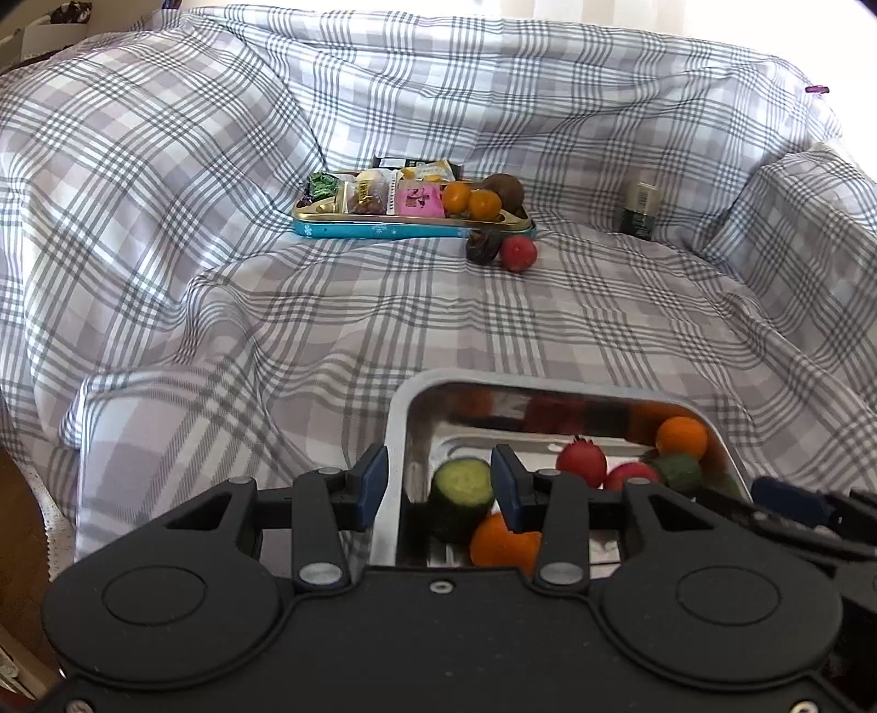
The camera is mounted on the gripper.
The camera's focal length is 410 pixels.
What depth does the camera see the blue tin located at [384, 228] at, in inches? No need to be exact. ~18in
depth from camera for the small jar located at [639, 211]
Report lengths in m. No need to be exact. ~0.56m
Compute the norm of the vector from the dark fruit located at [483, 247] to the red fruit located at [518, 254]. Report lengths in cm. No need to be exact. ~4cm
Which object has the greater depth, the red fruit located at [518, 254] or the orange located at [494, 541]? the red fruit
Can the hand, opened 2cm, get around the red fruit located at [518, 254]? no
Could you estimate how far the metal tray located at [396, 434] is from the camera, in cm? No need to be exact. ~23cm
